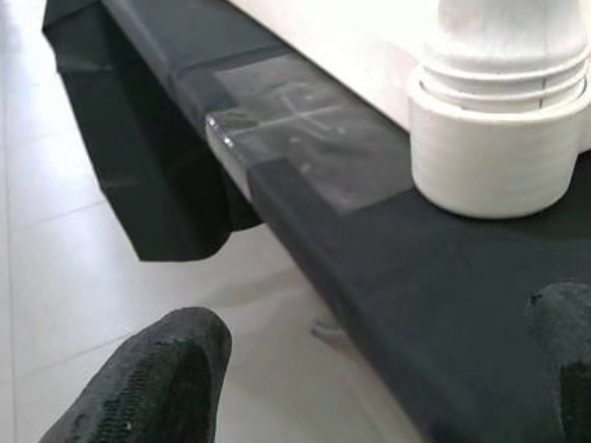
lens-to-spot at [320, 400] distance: 86.4 centimetres.
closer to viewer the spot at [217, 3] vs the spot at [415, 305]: The spot at [415, 305].
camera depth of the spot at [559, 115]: 16.9 centimetres.
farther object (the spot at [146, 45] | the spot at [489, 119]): The spot at [146, 45].
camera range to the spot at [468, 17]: 16.8 centimetres.
